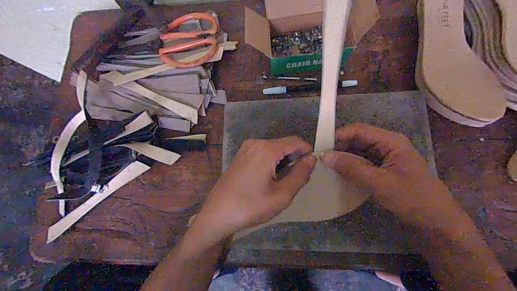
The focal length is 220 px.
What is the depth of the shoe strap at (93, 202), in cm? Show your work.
Opposite edges: (47, 236), (144, 163)
True size ~ 18.7 cm
Size in the image = sqrt((144 - 47)**2 + (236 - 163)**2) = 121 px
Distance from the camera = focal length * true size / size in the image = 220 * 18.7 / 121 = 34.0 cm
